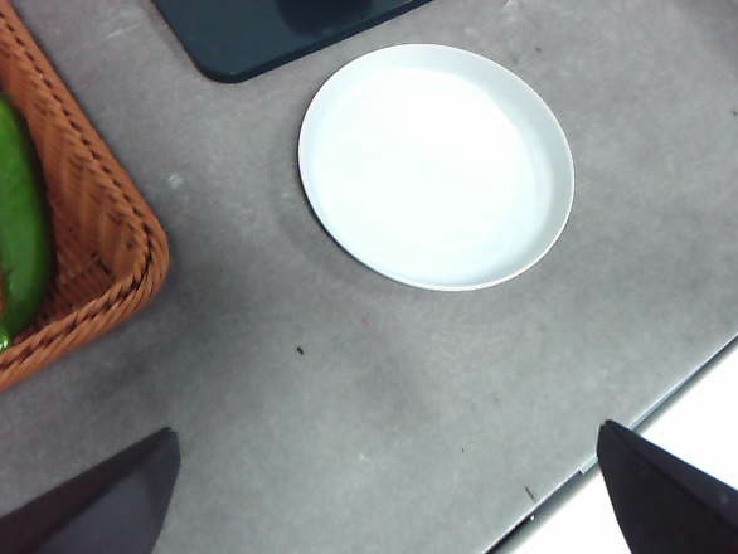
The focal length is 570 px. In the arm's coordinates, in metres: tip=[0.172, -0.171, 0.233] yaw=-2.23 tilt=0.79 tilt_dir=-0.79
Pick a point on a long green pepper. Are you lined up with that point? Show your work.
Long green pepper: pixel (10, 179)
Spot straight below the gripper: (345, 513)
Offset right in the image ≈ -0.189 m
Offset up in the image ≈ 0.166 m
Image right, in the arm's axes = (cos(yaw), sin(yaw)) = (cos(-2.23), sin(-2.23)) = (-0.612, -0.790)
Image up, in the arm's axes = (-sin(yaw), cos(yaw)) = (0.790, -0.612)
Move = offset right · image right + offset up · image up = -0.189 · (-0.612, -0.790) + 0.166 · (0.790, -0.612) = (0.247, 0.048) m
New position = tip + move = (0.172, -0.171) + (0.247, 0.048) = (0.419, -0.123) m
Length of the move = √(0.247² + 0.048²) = 0.252 m
Lined up (within 0.02 m)? 0.252 ≥ 0.02, so no
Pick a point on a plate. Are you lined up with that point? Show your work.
Plate: pixel (436, 160)
Spot straight below the gripper: (345, 513)
Offset right in the image ≈ 0.056 m
Offset up in the image ≈ 0.230 m
Image right, in the arm's axes = (cos(yaw), sin(yaw)) = (cos(-2.23), sin(-2.23)) = (-0.612, -0.790)
Image up, in the arm's axes = (-sin(yaw), cos(yaw)) = (0.790, -0.612)
Move = offset right · image right + offset up · image up = 0.056 · (-0.612, -0.790) + 0.230 · (0.790, -0.612) = (0.147, -0.185) m
New position = tip + move = (0.172, -0.171) + (0.147, -0.185) = (0.319, -0.356) m
Length of the move = √(0.147² + (-0.185)²) = 0.236 m
Lined up (within 0.02 m)? 0.236 ≥ 0.02, so no
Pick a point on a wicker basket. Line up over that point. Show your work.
Wicker basket: pixel (108, 233)
Spot straight below the gripper: (345, 513)
Offset right in the image ≈ -0.134 m
Offset up in the image ≈ 0.138 m
Image right, in the arm's axes = (cos(yaw), sin(yaw)) = (cos(-2.23), sin(-2.23)) = (-0.612, -0.790)
Image up, in the arm's axes = (-sin(yaw), cos(yaw)) = (0.790, -0.612)
Move = offset right · image right + offset up · image up = -0.134 · (-0.612, -0.790) + 0.138 · (0.790, -0.612) = (0.191, 0.021) m
New position = tip + move = (0.172, -0.171) + (0.191, 0.021) = (0.363, -0.150) m
Length of the move = √(0.191² + 0.021²) = 0.192 m
Lined up already (within 0.02 m)? 0.192 ≥ 0.02, so no
